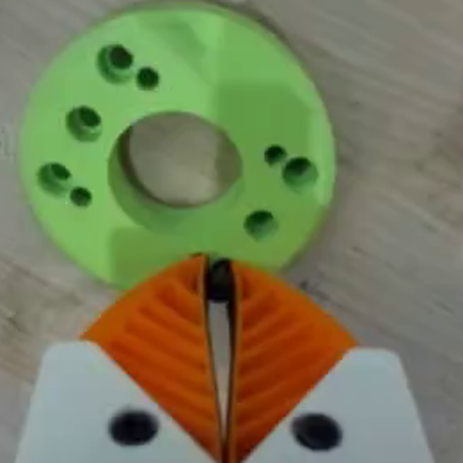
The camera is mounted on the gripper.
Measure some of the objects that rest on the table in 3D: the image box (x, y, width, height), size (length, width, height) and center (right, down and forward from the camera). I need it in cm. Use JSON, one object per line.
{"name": "green ring", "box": [18, 2, 317, 285], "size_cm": [7.9, 7.2, 3.3], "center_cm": [-1.4, -2.6, 18.1]}

